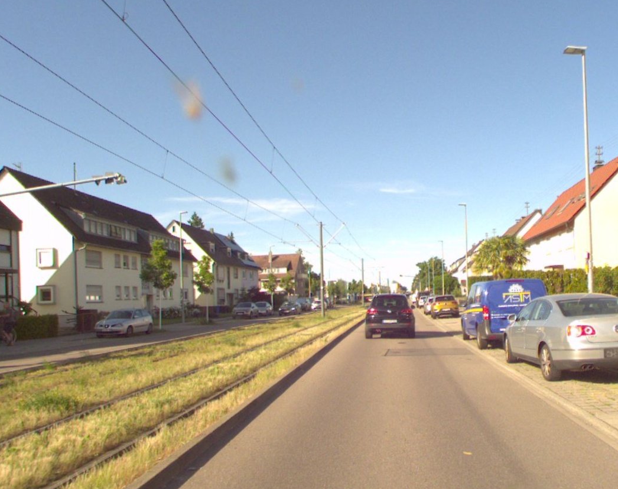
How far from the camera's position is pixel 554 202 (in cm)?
5200

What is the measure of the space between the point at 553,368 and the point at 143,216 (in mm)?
60655

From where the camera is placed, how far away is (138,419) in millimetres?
7418

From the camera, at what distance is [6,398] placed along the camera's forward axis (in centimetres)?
1010

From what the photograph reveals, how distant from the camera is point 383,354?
14.8 meters

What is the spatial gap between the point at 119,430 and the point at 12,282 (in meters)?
33.8

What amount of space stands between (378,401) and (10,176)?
4311 cm

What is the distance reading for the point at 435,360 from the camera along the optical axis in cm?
1272

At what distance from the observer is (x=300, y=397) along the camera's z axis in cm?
879

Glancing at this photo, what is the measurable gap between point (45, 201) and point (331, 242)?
2095cm

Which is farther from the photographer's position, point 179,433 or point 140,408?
point 140,408

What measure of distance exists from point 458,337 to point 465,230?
2676 cm

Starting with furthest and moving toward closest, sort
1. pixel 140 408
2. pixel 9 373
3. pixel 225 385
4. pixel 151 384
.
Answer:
pixel 9 373
pixel 151 384
pixel 225 385
pixel 140 408

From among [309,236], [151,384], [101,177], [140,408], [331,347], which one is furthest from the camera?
[309,236]

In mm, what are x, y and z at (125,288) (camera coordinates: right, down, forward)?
(-15175, 3881, 51267)

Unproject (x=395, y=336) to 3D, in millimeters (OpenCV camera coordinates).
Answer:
(3434, 3487, 21575)

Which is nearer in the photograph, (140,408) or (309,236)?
(140,408)

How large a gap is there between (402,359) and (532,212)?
191 ft

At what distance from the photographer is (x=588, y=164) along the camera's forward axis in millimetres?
16376

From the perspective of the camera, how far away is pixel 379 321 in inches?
780

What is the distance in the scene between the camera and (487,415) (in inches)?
269

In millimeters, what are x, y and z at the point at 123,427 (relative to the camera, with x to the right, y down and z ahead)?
(-2080, 2107, 6811)

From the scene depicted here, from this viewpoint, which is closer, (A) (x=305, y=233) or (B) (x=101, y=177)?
(B) (x=101, y=177)
